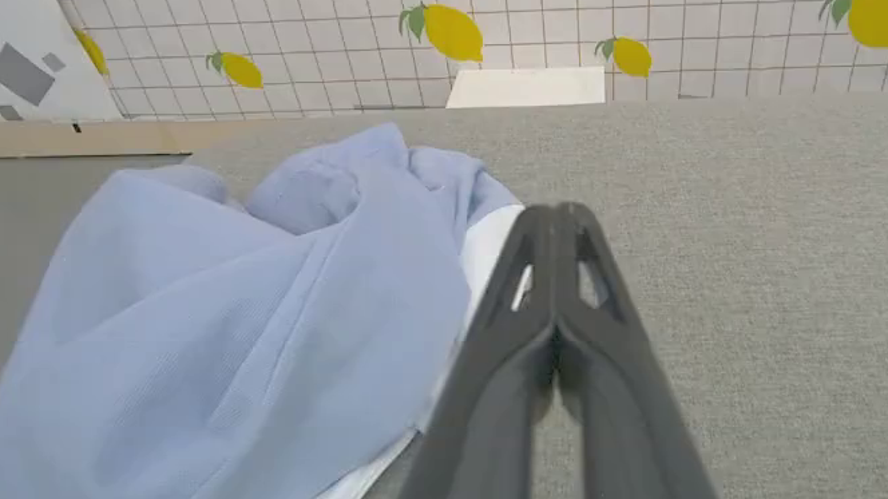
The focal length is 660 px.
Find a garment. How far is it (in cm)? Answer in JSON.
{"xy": [230, 357], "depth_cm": 20.9}
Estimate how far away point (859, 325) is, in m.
0.27
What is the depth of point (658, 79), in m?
0.92
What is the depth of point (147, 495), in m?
0.19
